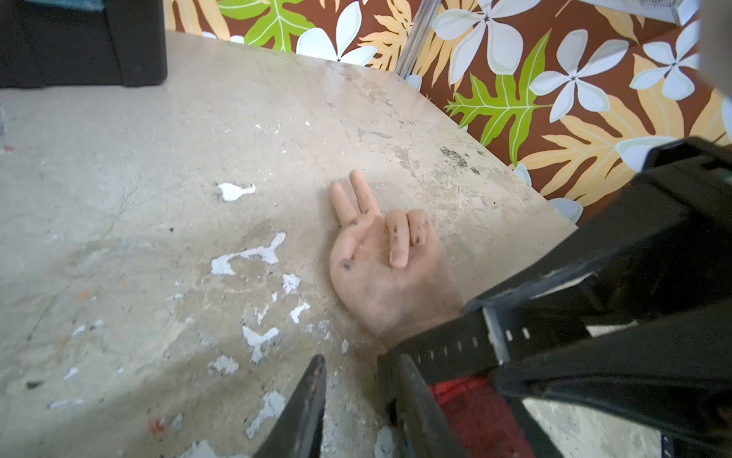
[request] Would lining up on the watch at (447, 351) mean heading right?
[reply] yes
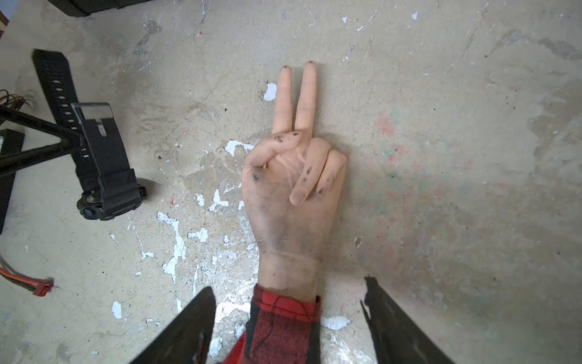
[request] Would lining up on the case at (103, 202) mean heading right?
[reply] no
